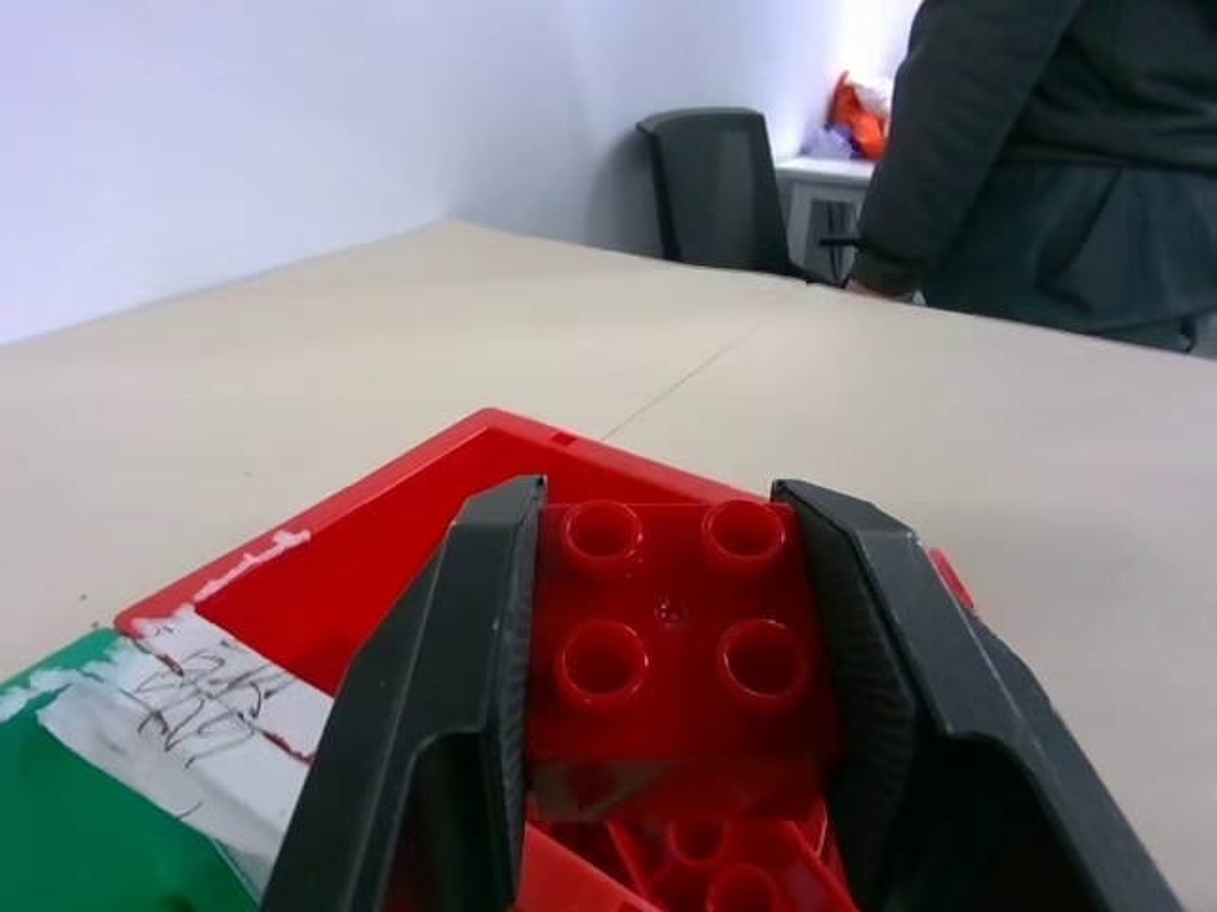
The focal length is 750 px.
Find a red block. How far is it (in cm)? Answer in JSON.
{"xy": [681, 702], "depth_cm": 7.5}
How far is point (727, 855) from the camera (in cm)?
15.7
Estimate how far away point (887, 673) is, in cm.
6.2
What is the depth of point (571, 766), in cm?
7.2
